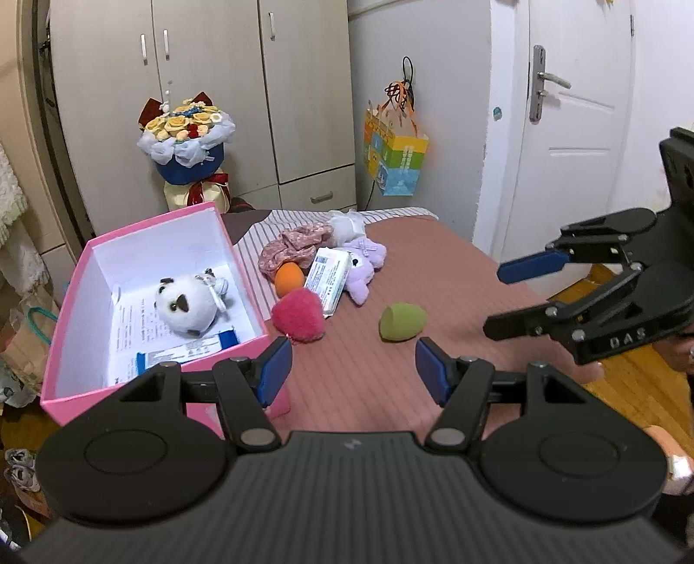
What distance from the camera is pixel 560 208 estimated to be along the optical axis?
0.947 m

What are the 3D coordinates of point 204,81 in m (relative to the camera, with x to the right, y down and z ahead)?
(-0.456, -0.579, 0.816)

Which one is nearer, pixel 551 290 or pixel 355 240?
pixel 355 240

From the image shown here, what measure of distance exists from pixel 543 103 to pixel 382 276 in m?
0.716

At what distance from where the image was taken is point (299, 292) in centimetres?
34.9

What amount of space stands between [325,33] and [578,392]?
122.8 cm

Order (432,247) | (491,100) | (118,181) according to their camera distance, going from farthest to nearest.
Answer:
(118,181), (491,100), (432,247)

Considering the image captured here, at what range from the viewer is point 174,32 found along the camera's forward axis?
0.672 metres

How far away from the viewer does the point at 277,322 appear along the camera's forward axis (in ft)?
1.129

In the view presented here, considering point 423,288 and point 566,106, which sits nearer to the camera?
point 423,288

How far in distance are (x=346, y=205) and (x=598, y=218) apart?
1.221 metres

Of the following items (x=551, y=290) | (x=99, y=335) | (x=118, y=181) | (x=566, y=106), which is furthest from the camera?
(x=551, y=290)

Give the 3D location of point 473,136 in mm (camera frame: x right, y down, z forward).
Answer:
(307, -328, 721)

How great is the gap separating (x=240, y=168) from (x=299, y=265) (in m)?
0.764

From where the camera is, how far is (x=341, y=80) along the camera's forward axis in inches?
41.80

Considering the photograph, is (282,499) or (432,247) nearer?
(282,499)

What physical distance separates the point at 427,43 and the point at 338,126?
50.8 centimetres

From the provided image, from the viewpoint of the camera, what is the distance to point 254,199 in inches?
44.25

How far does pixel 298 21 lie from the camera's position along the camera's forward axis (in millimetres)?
857

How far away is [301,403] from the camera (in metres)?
0.284

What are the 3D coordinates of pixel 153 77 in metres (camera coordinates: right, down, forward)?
(-0.591, -0.570, 0.717)

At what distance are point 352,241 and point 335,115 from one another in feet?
2.819

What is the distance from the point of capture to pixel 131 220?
2.913ft
